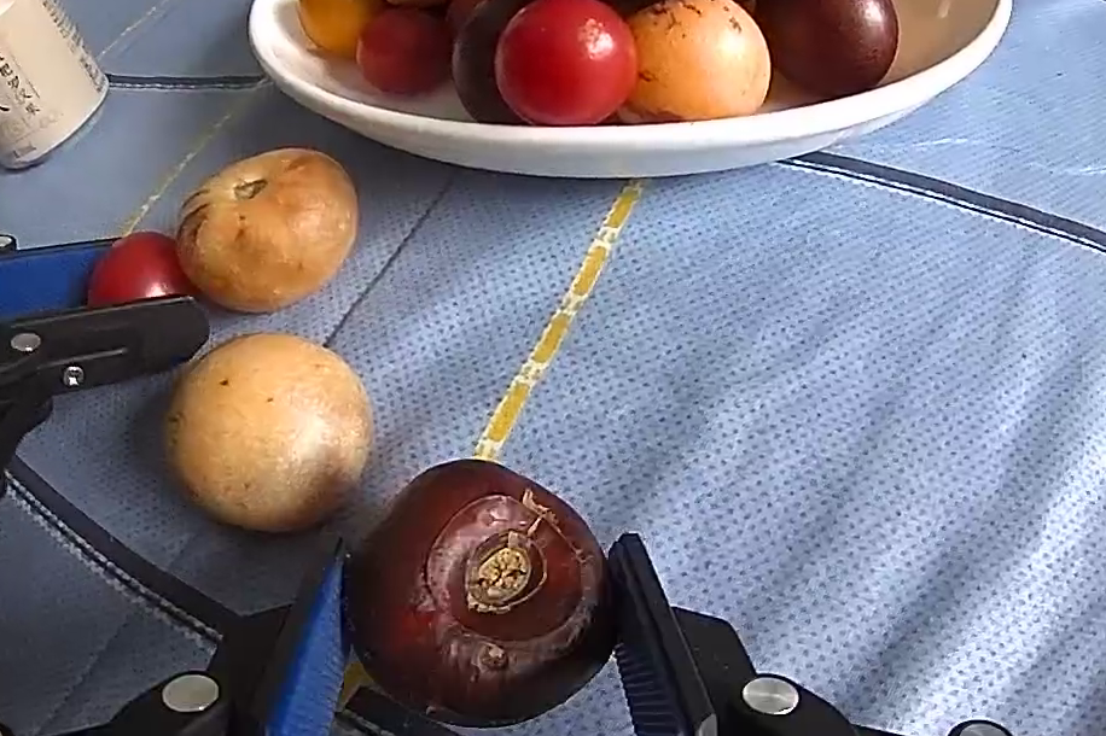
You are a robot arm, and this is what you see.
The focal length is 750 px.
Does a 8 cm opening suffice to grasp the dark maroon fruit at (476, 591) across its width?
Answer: yes
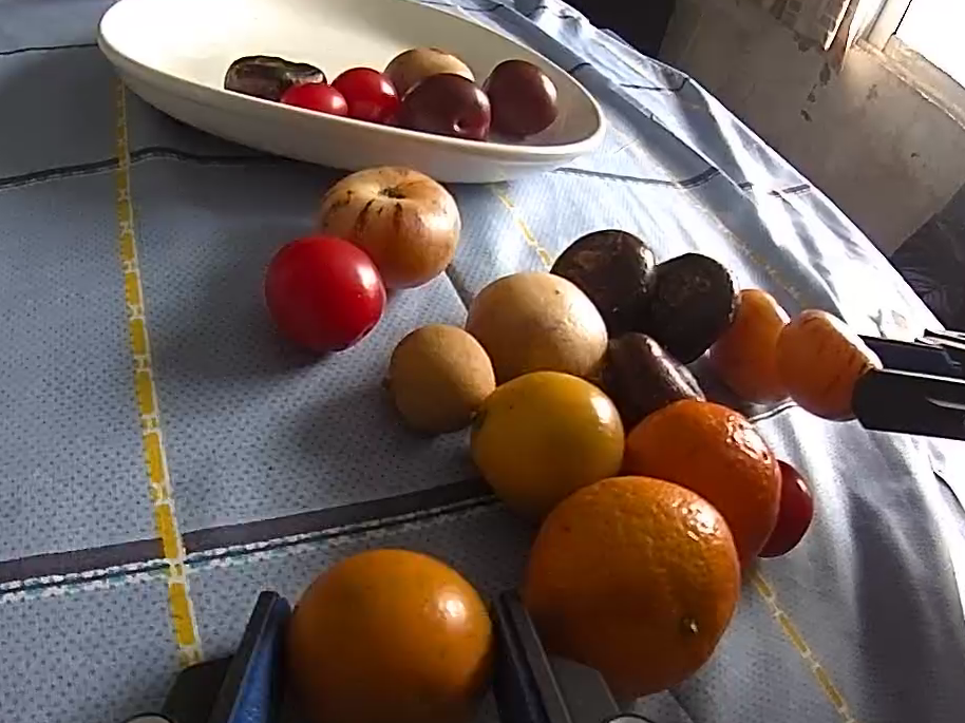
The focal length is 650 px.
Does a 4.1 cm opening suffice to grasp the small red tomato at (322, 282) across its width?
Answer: yes
